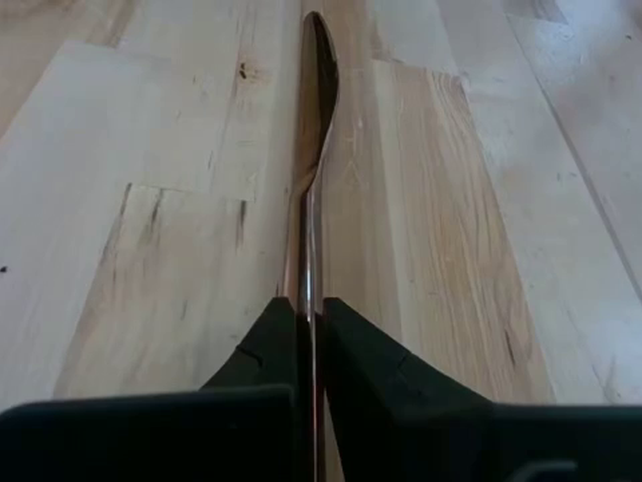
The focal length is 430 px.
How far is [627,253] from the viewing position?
5.69 inches

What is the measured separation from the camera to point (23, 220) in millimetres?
101

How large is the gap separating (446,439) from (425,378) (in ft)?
0.073

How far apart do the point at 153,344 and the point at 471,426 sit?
7.5cm

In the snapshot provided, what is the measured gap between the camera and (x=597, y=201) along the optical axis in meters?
0.154

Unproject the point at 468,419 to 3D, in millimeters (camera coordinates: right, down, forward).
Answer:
(14, 17, 42)

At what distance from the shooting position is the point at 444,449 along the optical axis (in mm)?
46

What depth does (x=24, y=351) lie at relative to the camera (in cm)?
8.5

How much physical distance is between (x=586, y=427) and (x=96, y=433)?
0.040 metres

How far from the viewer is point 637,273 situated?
0.462ft

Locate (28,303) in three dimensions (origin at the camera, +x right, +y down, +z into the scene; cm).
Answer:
(-6.5, 1.4, 9.0)

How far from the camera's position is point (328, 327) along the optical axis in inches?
3.56

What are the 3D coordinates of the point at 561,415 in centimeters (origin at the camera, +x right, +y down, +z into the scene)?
(2.0, 1.4, 3.7)

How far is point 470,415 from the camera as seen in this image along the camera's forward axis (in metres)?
0.041

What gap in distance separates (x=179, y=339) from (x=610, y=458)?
0.266 feet

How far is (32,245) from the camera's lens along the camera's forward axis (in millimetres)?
98
